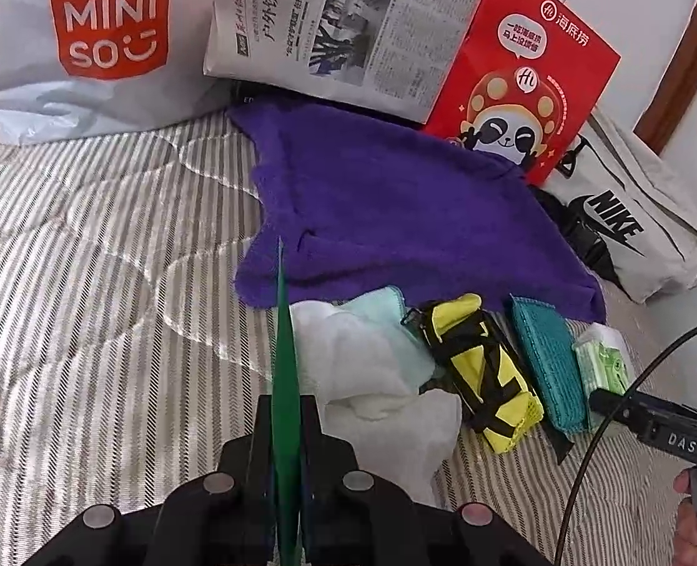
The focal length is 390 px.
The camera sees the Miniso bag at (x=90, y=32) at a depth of 179 millimetres.
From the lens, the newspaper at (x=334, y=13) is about 295 millimetres away.
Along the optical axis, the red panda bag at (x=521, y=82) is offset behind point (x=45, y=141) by 147 millimetres.
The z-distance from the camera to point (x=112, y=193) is 232 millimetres.
